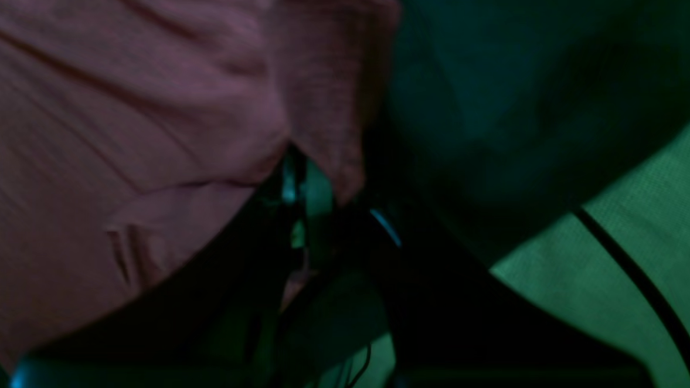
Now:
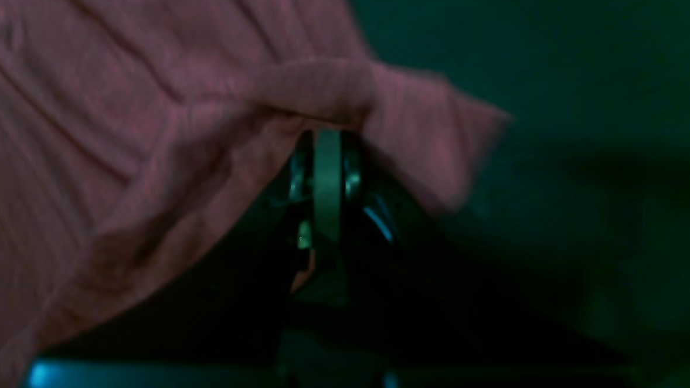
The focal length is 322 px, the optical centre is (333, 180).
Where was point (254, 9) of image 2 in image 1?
out of view
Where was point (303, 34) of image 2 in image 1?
out of view
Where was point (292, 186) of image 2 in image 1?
on the gripper
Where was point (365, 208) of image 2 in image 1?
on the gripper
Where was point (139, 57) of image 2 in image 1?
out of view
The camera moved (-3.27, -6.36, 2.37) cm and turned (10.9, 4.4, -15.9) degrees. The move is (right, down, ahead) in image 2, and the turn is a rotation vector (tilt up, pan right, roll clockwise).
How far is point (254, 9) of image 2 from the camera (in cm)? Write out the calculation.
Match in image 1: out of view, so can't triangulate
Depth ~ 13.9 cm
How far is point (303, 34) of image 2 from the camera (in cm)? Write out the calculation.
Match in image 1: out of view, so can't triangulate
Depth ~ 13.4 cm
